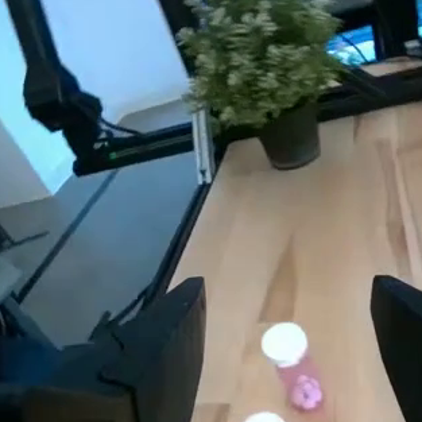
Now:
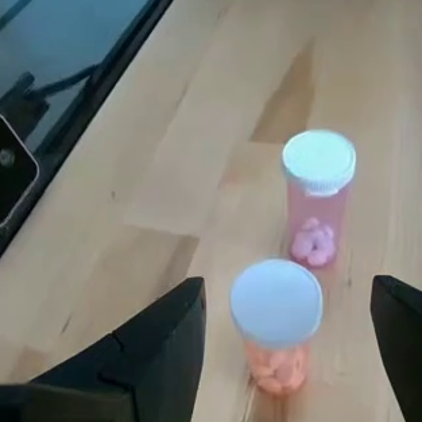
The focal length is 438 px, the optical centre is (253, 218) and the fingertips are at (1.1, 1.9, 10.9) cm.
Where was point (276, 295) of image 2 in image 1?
out of view
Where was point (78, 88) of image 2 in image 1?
[139, 307]
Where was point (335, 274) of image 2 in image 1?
[324, 413]
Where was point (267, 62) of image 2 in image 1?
[264, 258]
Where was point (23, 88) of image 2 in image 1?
[105, 321]
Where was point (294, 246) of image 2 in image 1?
[292, 398]
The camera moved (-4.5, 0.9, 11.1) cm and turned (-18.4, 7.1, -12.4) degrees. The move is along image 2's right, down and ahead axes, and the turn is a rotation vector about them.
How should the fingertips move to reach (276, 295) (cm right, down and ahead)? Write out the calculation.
In image 1: out of view, so can't triangulate
Estimated depth ≈ 12.5 cm
Right of the camera = (x - centre x) · depth / focal length = (276 - 253) · 12.5 / 438 = 0.7 cm
Down from the camera = (y - centre y) · depth / focal length = (295 - 218) · 12.5 / 438 = 2.2 cm
Offset = (right, down, depth) - fingertips = (0.7, 2.2, 12.5) - (1.1, 1.9, 10.9) = (-0.4, 0.3, 1.6) cm
Would the fingertips close on that exact spot? maybe
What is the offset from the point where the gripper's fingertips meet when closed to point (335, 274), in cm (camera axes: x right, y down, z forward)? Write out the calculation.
In image 1: (324, 413)
Lens distortion: small
Corrected for the turn = (324, 413) rotated by (18.4, -7.1, 12.4) degrees = (240, 265)
Parallax in x = 240 - 335 = -95 px
Pixels from centre = 240 - 253 = -13 px
Depth = (focal length · move right - pixels from centre · move ahead) / parallax = (438 · (-4.5) - (-13) · 11.1) / (-95) = (-1971 - (-144.3)) / (-95) = -1826.7 / (-95) = 19.2 cm
Right of the camera = (x - centre x) · depth / focal length = (335 - 253) · 19.2 / 438 = 3.6 cm
Down from the camera = (y - centre y) · depth / focal length = (274 - 218) · 19.2 / 438 = 2.5 cm
Offset = (right, down, depth) - fingertips = (3.6, 2.5, 19.2) - (1.1, 1.9, 10.9) = (2.5, 0.6, 8.3) cm
Would the fingertips close on that exact spot? no
